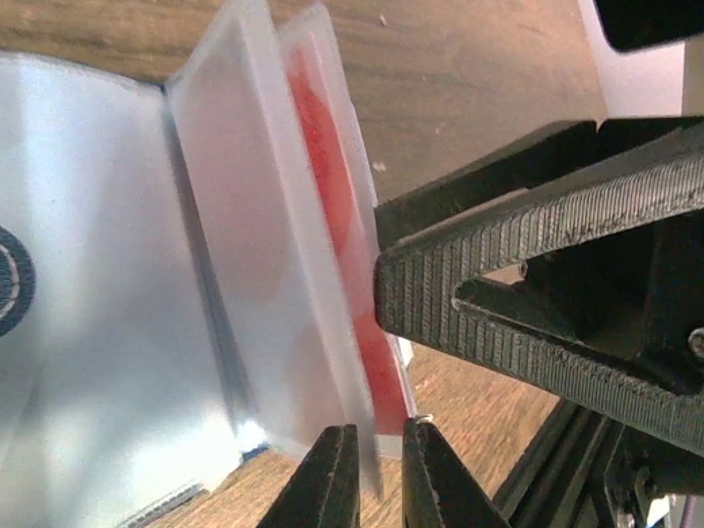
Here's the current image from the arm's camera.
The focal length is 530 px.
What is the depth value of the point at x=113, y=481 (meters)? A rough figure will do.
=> 0.12 m or so.
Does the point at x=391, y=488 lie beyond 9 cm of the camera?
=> Yep
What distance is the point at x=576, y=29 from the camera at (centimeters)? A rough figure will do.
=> 55 cm, roughly.
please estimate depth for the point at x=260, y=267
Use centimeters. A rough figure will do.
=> Somewhere near 12 cm.
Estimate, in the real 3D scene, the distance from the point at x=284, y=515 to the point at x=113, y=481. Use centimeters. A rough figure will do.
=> Close to 8 cm.
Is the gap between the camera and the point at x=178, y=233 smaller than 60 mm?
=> Nope
